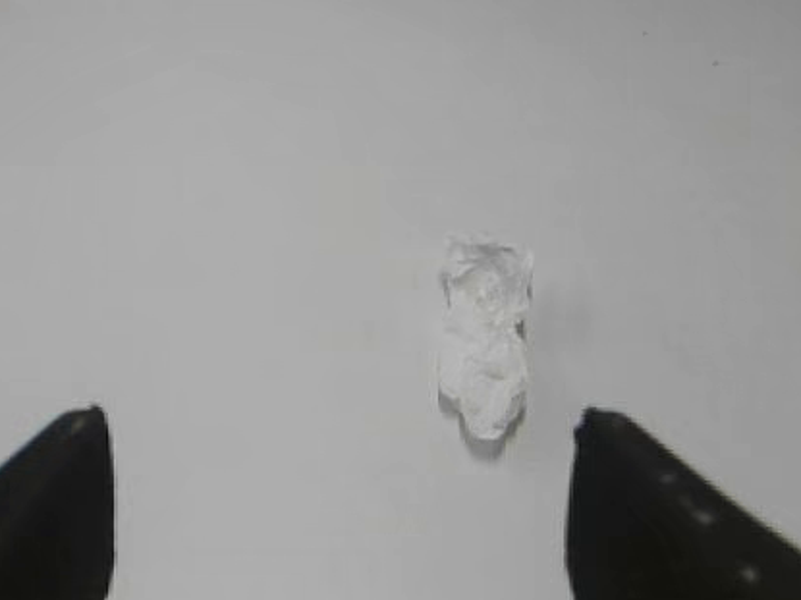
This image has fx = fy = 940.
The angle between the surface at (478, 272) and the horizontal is 30 deg.
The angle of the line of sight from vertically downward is 40 deg.
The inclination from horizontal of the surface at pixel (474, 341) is 14 deg.
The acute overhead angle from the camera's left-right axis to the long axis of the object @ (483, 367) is 83 deg.
